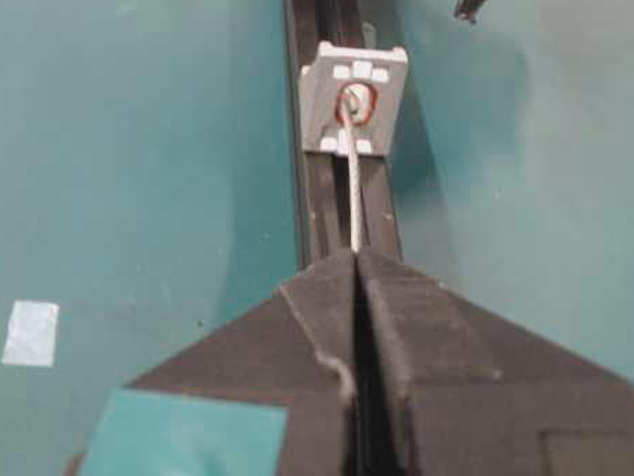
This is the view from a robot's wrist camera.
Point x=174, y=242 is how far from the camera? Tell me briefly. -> Point x=174, y=242 appears at a camera distance of 23.3cm.
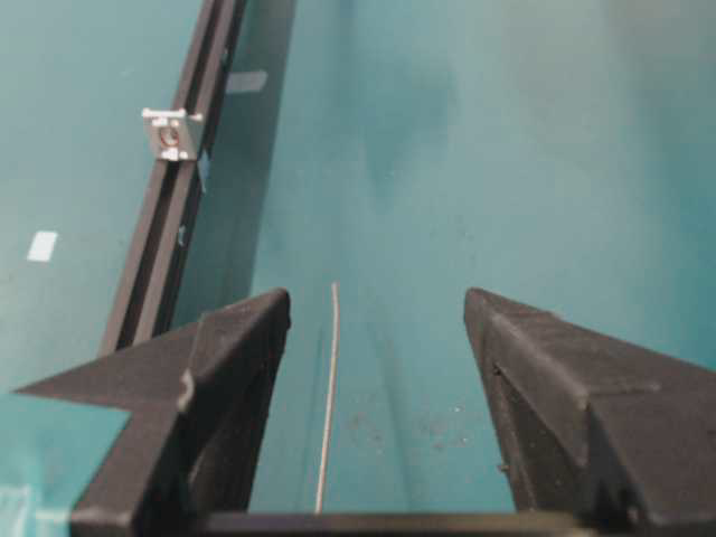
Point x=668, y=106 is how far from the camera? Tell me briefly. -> Point x=668, y=106 appears at a camera distance of 42.1cm.
